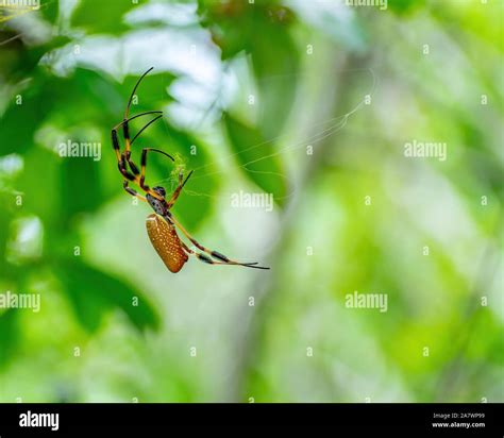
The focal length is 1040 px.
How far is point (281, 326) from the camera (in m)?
0.49
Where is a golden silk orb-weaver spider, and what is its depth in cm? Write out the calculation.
Pixel: (158, 201)
Opposite edges: (120, 122), (207, 263)
Span in the image = √((207 − 120)² + (263 − 122)²) = 166 px
Actual span ≈ 5.8 cm
Depth = focal length × actual span ÷ span in the image = 1040 × 5.8 ÷ 166 = 36.3 cm
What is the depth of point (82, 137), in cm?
34.0
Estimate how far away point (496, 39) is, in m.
0.46
